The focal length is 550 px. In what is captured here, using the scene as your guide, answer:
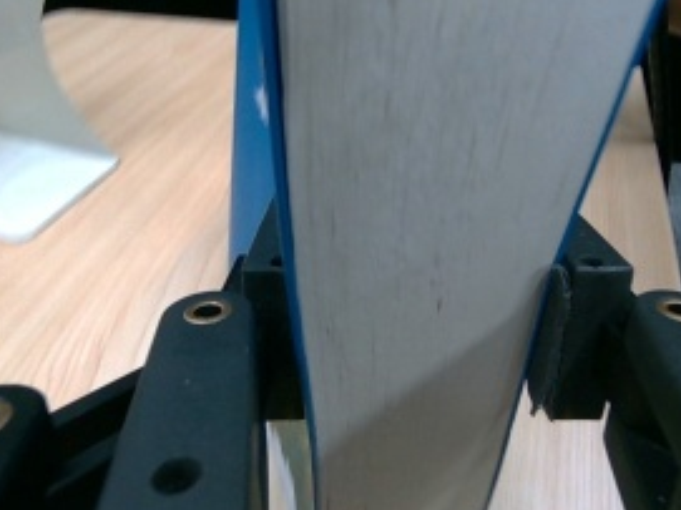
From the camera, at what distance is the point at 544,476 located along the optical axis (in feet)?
0.663

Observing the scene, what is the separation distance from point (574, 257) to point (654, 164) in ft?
1.044

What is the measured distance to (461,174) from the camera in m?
0.065

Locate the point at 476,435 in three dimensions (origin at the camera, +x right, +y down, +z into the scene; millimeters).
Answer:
(23, 30, 89)

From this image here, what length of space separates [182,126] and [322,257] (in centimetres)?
37.0

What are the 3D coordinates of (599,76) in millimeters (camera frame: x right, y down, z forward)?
(29, -20, 59)

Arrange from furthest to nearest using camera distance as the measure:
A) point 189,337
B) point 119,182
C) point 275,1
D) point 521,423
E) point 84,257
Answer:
point 119,182 > point 84,257 > point 521,423 > point 189,337 > point 275,1

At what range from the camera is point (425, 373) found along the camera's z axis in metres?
0.081

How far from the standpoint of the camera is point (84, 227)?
1.077ft

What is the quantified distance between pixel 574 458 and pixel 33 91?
375 mm

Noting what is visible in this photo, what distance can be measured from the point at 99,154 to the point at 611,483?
0.354 meters

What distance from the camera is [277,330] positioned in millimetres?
82

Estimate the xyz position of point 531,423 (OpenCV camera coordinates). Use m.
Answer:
(0.078, 0.068, 0.218)

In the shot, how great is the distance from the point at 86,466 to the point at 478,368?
54 millimetres

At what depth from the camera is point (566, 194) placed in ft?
0.225

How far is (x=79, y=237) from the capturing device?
0.322 meters

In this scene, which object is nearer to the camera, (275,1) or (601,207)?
(275,1)

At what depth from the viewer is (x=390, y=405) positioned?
8.3 centimetres

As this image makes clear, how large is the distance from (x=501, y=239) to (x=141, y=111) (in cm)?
41.1

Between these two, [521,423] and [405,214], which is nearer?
[405,214]

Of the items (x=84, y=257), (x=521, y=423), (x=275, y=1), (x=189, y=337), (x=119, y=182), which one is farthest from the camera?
(x=119, y=182)

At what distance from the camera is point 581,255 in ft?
0.253

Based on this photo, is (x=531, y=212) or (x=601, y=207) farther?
(x=601, y=207)
